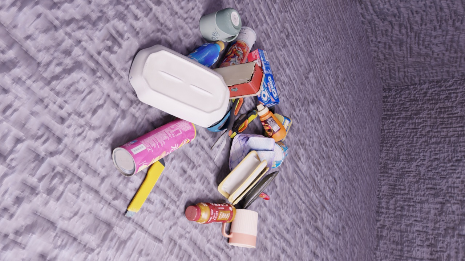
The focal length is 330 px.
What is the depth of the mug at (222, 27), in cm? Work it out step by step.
Edges: (199, 24), (241, 24)
True size ≈ 13.1 cm
Size in pixels = 241 - 199 = 42 px
Depth = focal length * true size / size in pixels = 330 * 13.1 / 42 = 102.9 cm
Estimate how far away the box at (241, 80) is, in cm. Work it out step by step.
Edges: (213, 69), (260, 90)
True size ≈ 15.1 cm
Size in pixels = sqrt((260 - 213)^2 + (90 - 69)^2) = 51 px
Depth = focal length * true size / size in pixels = 330 * 15.1 / 51 = 97.7 cm
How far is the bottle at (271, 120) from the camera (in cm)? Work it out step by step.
Edges: (256, 105), (283, 139)
True size ≈ 15.3 cm
Size in pixels = sqrt((283 - 256)^2 + (139 - 105)^2) = 43 px
Depth = focal length * true size / size in pixels = 330 * 15.3 / 43 = 117.4 cm
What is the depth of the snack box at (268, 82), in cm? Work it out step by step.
Edges: (255, 49), (271, 106)
True size ≈ 21.5 cm
Size in pixels = sqrt((271 - 255)^2 + (106 - 49)^2) = 59 px
Depth = focal length * true size / size in pixels = 330 * 21.5 / 59 = 120.3 cm
